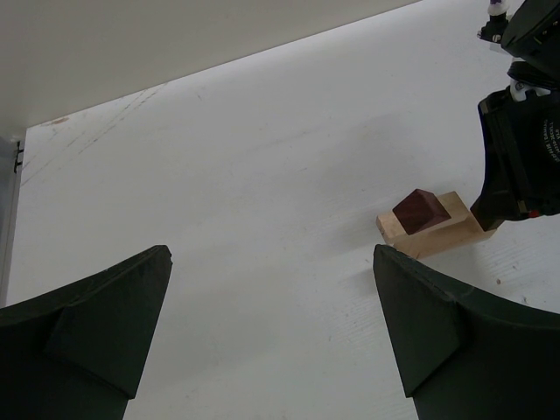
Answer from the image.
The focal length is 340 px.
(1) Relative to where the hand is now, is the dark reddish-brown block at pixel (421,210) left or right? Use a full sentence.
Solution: In the photo, the dark reddish-brown block at pixel (421,210) is found to the right of the gripper.
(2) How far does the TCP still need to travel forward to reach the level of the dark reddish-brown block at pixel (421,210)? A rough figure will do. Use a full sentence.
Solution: For the fingertips to be even with the dark reddish-brown block at pixel (421,210), the arm must advance 10cm.
